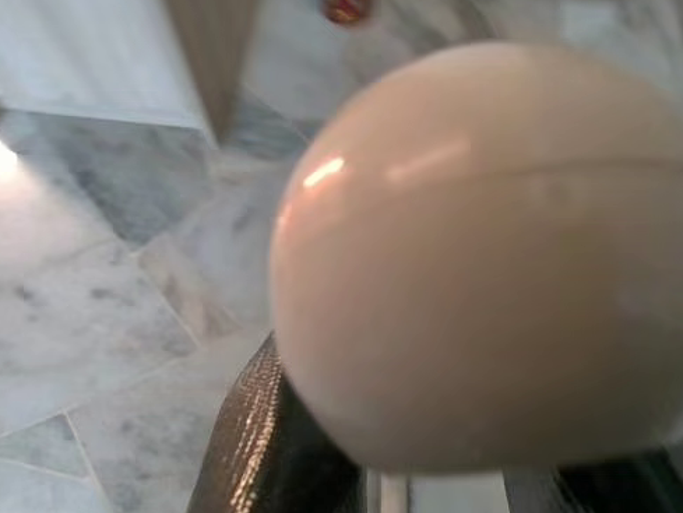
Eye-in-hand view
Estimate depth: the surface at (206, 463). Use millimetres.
64 millimetres
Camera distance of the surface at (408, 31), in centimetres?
101.1 centimetres
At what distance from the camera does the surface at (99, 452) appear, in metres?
0.775 metres
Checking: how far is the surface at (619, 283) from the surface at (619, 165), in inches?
0.5 inches
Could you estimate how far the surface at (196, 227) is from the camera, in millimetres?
882 millimetres
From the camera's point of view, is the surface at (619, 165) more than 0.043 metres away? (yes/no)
yes
